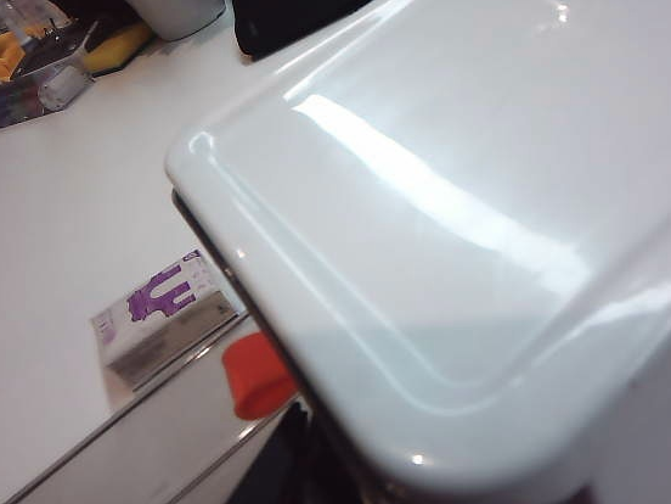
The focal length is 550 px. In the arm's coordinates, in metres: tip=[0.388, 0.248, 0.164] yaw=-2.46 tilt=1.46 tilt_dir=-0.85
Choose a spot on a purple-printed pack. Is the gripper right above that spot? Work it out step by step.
Purple-printed pack: at (161, 317)
Spot straight below the gripper: (311, 426)
Offset right in the picture ≈ -0.153 m
Offset up in the picture ≈ 0.154 m
Picture right, in the arm's axes = (cos(yaw), sin(yaw)) = (cos(-2.46), sin(-2.46)) = (-0.777, -0.630)
Picture up, in the arm's axes = (-sin(yaw), cos(yaw)) = (0.630, -0.777)
Move = offset right · picture right + offset up · picture up = -0.153 · (-0.777, -0.630) + 0.154 · (0.630, -0.777) = (0.216, -0.023) m
New position = tip + move = (0.388, 0.248) + (0.216, -0.023) = (0.604, 0.225) m
Length of the move = √(0.216² + (-0.023)²) = 0.217 m
Lined up (within 0.02 m)? 0.217 ≥ 0.02, so no
